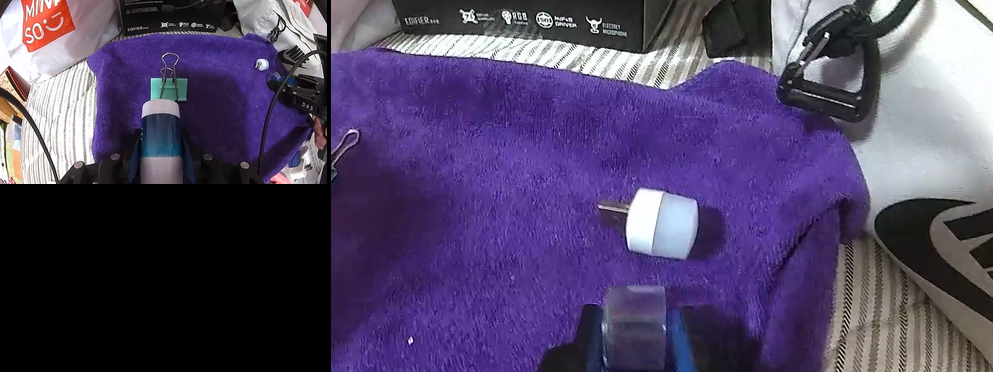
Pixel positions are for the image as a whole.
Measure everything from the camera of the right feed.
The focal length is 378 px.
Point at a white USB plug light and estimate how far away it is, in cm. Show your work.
Pixel: (662, 223)
Opposite edges: (605, 215), (696, 230)
Apparent span = √((696 − 605)² + (230 − 215)²) = 92 px
True span ≈ 3.3 cm
Distance = focal length × true span ÷ apparent span = 378 × 3.3 ÷ 92 = 13.6 cm
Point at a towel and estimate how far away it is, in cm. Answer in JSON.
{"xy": [447, 265], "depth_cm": 13.7}
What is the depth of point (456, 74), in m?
0.157
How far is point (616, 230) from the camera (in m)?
0.145
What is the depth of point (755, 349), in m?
0.116
